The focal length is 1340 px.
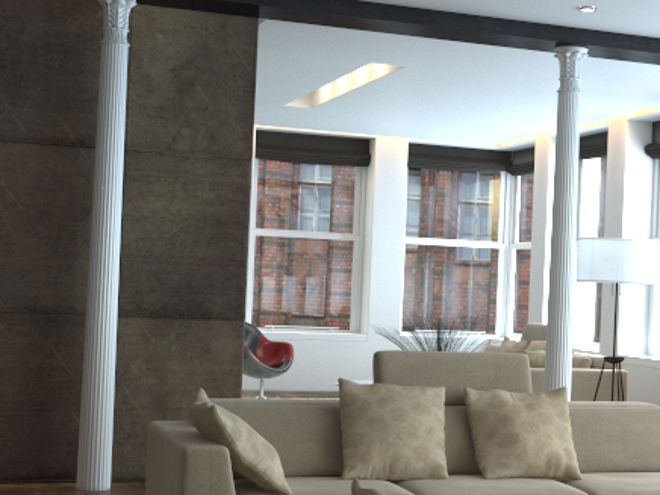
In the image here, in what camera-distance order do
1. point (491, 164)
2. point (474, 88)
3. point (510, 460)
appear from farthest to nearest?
point (491, 164) → point (474, 88) → point (510, 460)

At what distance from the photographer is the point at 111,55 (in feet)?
26.4

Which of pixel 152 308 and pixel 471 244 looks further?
pixel 471 244

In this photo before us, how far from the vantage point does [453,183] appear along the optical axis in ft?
54.2

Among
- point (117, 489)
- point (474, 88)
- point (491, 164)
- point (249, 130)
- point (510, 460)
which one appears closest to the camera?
point (510, 460)

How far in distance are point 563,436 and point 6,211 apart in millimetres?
3723

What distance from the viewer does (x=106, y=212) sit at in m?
8.03

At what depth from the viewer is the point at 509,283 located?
16548mm

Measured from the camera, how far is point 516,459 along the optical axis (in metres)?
6.07

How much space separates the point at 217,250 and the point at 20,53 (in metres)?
1.63

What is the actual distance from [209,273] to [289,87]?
4.04m

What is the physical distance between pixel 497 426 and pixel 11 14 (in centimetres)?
397

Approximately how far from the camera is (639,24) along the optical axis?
8.47m

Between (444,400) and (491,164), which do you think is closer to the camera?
(444,400)

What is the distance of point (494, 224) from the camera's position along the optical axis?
54.6 ft

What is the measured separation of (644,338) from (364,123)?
12.6 ft

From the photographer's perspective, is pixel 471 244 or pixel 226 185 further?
pixel 471 244

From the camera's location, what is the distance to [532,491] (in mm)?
5795

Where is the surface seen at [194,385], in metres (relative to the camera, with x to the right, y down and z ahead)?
(-0.82, 0.85, 8.45)

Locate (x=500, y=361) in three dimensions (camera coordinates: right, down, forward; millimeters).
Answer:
(827, 553, 6486)

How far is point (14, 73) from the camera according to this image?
8.21 m

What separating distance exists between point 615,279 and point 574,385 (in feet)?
4.12

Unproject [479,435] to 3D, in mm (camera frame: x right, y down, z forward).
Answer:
(691, 873, 6202)
